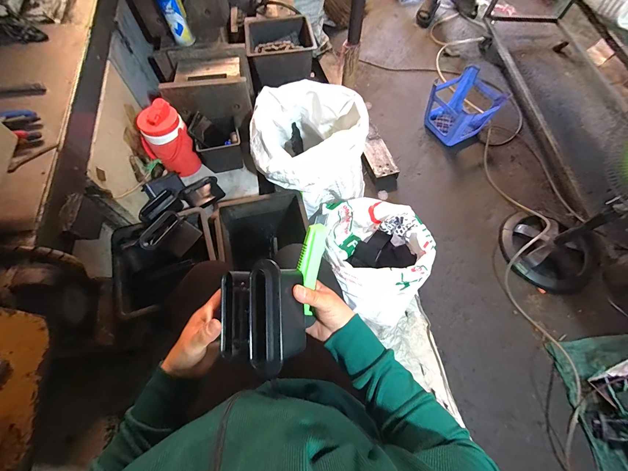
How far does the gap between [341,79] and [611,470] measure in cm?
196.5

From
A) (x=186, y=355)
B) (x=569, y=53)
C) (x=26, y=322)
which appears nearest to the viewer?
(x=186, y=355)

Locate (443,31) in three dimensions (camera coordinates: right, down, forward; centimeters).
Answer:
(93.0, -146.5, 201.1)

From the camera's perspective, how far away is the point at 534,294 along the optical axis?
3.983 feet

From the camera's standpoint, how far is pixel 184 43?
0.938 m

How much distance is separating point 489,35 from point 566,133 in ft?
3.141

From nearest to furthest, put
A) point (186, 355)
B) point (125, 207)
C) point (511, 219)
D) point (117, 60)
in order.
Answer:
1. point (186, 355)
2. point (125, 207)
3. point (117, 60)
4. point (511, 219)

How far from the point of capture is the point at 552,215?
1350 millimetres

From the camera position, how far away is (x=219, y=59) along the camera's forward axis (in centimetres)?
93.2

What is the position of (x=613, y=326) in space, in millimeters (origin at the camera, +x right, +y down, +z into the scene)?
(1199, 364, 1122)

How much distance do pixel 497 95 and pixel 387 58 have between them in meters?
0.816

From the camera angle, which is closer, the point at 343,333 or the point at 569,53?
the point at 343,333

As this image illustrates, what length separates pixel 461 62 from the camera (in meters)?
1.884

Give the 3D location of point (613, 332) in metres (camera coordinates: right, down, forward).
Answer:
(1.209, 0.393, 1.129)

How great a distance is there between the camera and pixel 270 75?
985 millimetres

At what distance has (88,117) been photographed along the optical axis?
0.649m

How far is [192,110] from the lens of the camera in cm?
85.9

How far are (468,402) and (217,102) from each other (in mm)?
1401

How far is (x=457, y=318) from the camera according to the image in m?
1.177

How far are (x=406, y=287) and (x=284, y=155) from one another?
23.18 inches

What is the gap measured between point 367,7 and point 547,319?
7.740 ft

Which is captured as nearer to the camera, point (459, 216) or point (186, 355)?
point (186, 355)

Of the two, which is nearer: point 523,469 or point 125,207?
point 125,207
